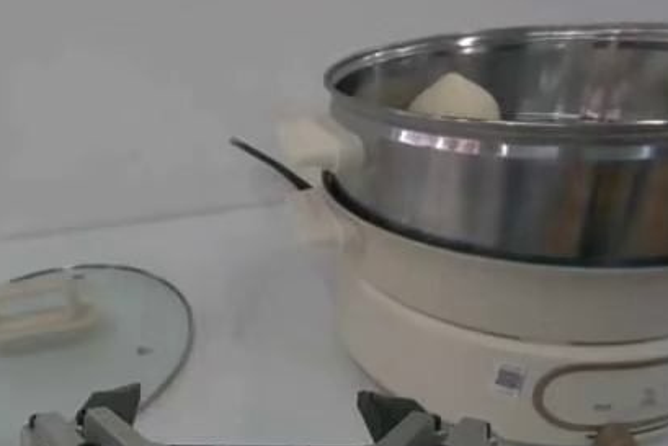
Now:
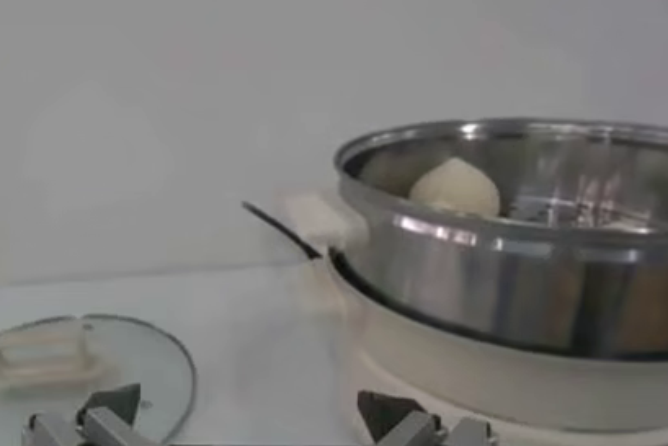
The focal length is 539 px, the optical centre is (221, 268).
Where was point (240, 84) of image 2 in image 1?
[221, 12]
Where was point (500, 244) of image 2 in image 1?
[505, 149]
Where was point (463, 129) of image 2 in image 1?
[459, 43]
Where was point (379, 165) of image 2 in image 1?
[373, 86]
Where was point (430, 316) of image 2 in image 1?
[431, 235]
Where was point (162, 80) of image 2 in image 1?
[138, 13]
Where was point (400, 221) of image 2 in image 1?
[398, 135]
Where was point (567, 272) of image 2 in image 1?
[576, 175]
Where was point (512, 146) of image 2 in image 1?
[512, 58]
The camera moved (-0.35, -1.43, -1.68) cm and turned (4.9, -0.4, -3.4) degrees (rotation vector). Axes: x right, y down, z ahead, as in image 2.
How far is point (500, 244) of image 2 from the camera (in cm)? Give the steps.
In image 1: (505, 149)
Lens distortion: small
Without the rotation = (505, 149) rotated by (-4.9, 0.4, 3.4) degrees = (511, 213)
Disparity in y = 213 - 244 = -31 px
Pixels from centre = 213 - 268 = -55 px
Depth = (focal length × move down - pixels from centre × move ahead) / disparity = (539 × (-1.43) - (-55) × (-1.68)) / (-31) = (-770.77 - 92.4) / (-31) = -863.17 / (-31) = 27.8 cm
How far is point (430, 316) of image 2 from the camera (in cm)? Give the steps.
In image 1: (431, 235)
Lens distortion: small
Without the rotation = (431, 235) rotated by (-4.9, 0.4, 3.4) degrees = (435, 294)
Disparity in y = 294 - 316 = -22 px
Pixels from centre = 294 - 268 = 26 px
Depth = (focal length × move down - pixels from centre × move ahead) / disparity = (539 × (-1.43) - 26 × (-1.68)) / (-22) = (-770.77 - (-43.68)) / (-22) = -727.09 / (-22) = 33.0 cm
